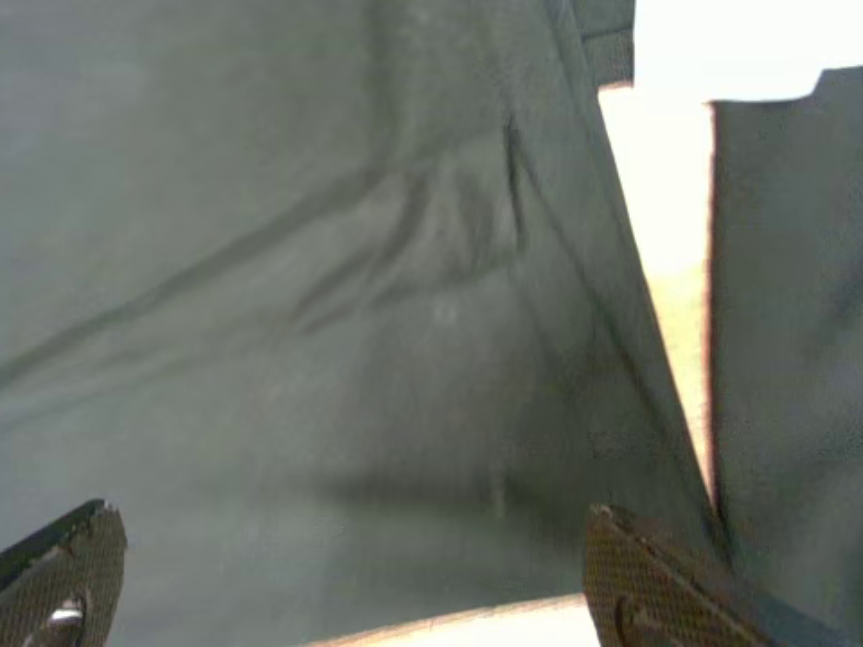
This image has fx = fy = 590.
To point the jaws dead-on at the black fabric near <820, 254>, how much should they move horizontally and vertically in the gripper frame? Answer in centimetres.
Answer: Right: 12.3 cm, then up: 2.4 cm
How far forward must the end effector still travel before its fingertips draw level with the black fabric near <820, 254>? Answer in centimetres.
Answer: 7.5 cm
